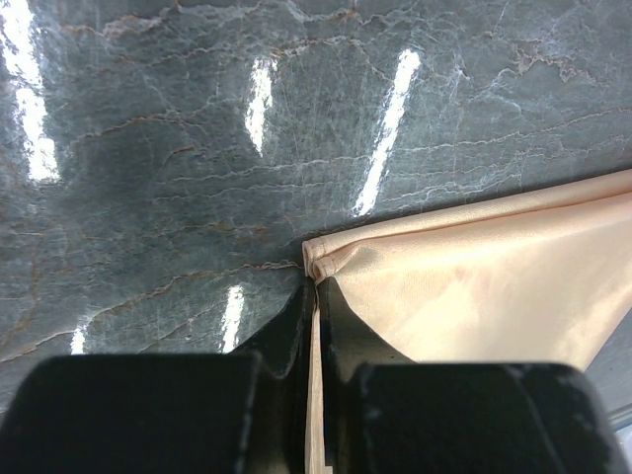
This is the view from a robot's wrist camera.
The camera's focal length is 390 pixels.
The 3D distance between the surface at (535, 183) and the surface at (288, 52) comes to 0.130 metres.
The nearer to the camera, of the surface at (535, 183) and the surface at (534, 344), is the surface at (535, 183).
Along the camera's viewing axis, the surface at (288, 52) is 0.101 metres out.
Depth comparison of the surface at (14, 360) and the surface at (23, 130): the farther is the surface at (14, 360).
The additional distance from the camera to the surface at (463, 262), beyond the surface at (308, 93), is 0.082 metres.
